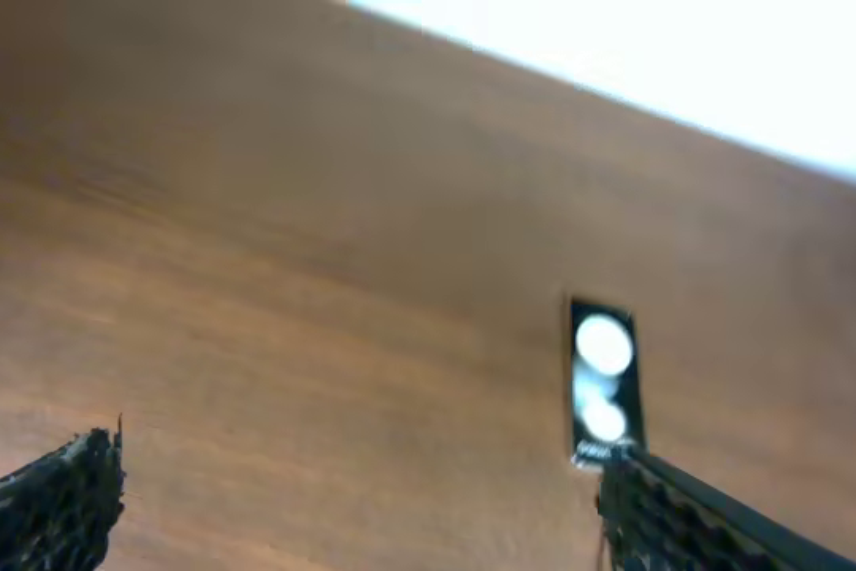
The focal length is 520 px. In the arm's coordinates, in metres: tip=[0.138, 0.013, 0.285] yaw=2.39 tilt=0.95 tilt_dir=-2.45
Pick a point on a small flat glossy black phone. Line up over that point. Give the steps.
Small flat glossy black phone: pixel (604, 386)
Going straight down, the gripper lands at: (288, 529)
Offset right in the picture ≈ 0.263 m
Offset up in the picture ≈ 0.118 m
Picture right, in the arm's axes = (cos(yaw), sin(yaw)) = (cos(2.39), sin(2.39)) = (-0.731, 0.683)
Picture up, in the arm's axes = (-sin(yaw), cos(yaw)) = (-0.683, -0.731)
Move = offset right × picture right + offset up × picture up = 0.263 × (-0.731, 0.683) + 0.118 × (-0.683, -0.731) = (-0.273, 0.093) m
Target = tip + move = (0.138, 0.013) + (-0.273, 0.093) = (-0.135, 0.106) m
Length of the move = √((-0.273)² + 0.093²) = 0.288 m
Already lined up (within 0.02 m)? 0.288 ≥ 0.02, so no
